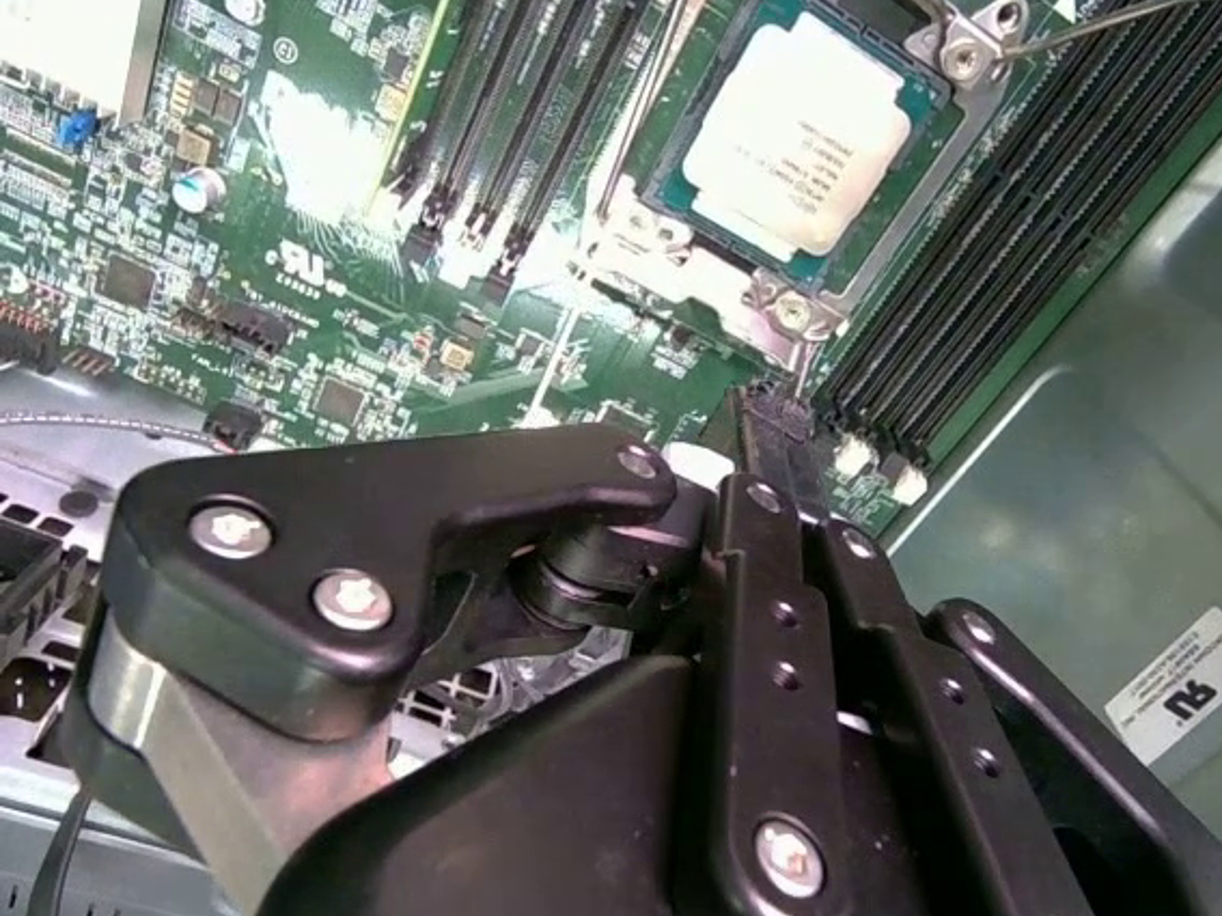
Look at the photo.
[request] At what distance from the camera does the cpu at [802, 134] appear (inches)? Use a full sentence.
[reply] The distance between the lens and the cpu at [802, 134] is 7.7 in.
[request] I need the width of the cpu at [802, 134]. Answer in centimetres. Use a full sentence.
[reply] To grasp the cpu at [802, 134], the gripper must open about 4.3 cm.
